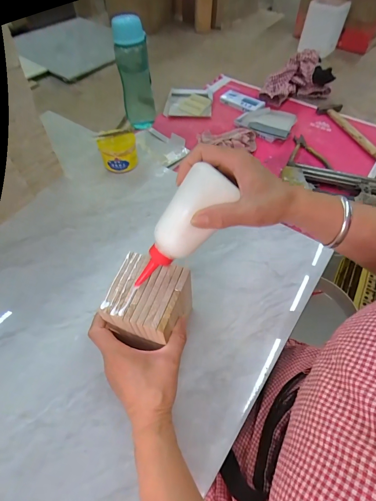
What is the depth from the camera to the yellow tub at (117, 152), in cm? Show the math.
Edge pixels: (117, 132), (117, 173)
Real size parallel to the image plane ≈ 8.9 cm
Apparent size = 173 - 132 = 41 px
Focal length ≈ 280 px
Distance = focal length · real size / apparent size = 280 · 8.9 / 41 = 60.8 cm
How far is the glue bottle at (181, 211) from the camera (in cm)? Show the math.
Edge pixels: (222, 174), (135, 288)
Real size parallel to the image plane ≈ 15.3 cm
Apparent size = √((222 - 135)² + (288 - 174)²) = 143 px
Distance = focal length · real size / apparent size = 280 · 15.3 / 143 = 30.0 cm
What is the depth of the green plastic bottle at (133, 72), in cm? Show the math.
Edge pixels: (126, 13), (140, 129)
Real size parallel to the image plane ≈ 29.4 cm
Apparent size = √((140 - 126)² + (129 - 13)²) = 117 px
Distance = focal length · real size / apparent size = 280 · 29.4 / 117 = 70.4 cm
